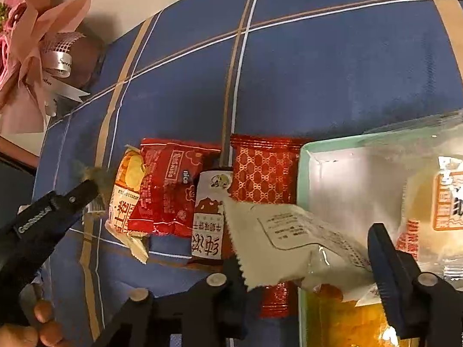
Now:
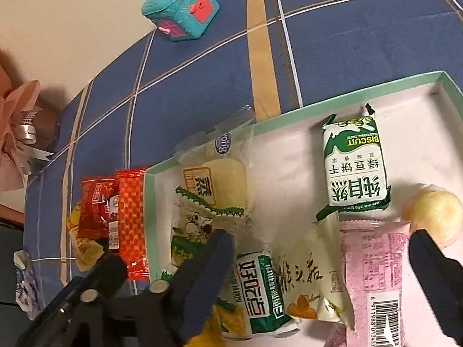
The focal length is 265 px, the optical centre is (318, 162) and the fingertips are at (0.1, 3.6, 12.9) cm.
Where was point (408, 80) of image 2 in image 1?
out of view
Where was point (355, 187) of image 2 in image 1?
out of view
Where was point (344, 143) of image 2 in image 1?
out of view
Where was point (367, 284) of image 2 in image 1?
out of view
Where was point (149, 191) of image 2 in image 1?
[303, 179]
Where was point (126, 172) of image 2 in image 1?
[248, 140]
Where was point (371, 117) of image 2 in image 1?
out of view
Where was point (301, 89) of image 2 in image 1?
out of view
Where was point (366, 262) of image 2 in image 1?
out of view
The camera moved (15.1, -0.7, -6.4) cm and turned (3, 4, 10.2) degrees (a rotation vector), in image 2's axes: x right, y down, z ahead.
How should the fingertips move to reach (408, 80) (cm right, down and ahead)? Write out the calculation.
In image 1: out of view, so can't triangulate
Estimated depth ≈ 18.7 cm
Right of the camera ≈ 6.9 cm
Down from the camera ≈ -6.3 cm
Offset = (right, down, depth) - fingertips = (6.9, -6.3, 18.7) - (0.1, 3.6, 12.9) = (6.8, -9.9, 5.8) cm
If I closed now, would that point be between the fingertips? no
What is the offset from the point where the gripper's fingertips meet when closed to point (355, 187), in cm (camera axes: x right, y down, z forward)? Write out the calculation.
In image 1: out of view, so can't triangulate
Estimated depth ≈ 17.3 cm
Right of the camera = (x - centre x) × depth / focal length = (355 - 318) × 17.3 / 265 = 2.4 cm
Down from the camera = (y - centre y) × depth / focal length = (187 - 162) × 17.3 / 265 = 1.6 cm
Offset = (right, down, depth) - fingertips = (2.4, 1.6, 17.3) - (0.1, 3.6, 12.9) = (2.3, -2.0, 4.4) cm
If I closed now, would that point be between the fingertips? no
